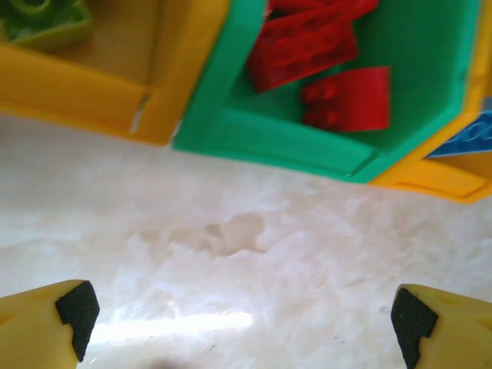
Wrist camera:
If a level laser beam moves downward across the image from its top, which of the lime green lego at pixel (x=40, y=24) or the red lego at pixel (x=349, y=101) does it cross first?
The lime green lego
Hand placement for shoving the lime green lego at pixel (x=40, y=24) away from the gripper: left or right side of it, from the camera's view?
Right
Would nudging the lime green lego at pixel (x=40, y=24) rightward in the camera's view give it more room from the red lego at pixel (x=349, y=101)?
No
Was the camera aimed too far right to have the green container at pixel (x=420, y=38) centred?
No
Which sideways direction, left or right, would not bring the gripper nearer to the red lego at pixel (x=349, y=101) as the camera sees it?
Left
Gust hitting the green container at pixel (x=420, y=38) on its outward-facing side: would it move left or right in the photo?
Left
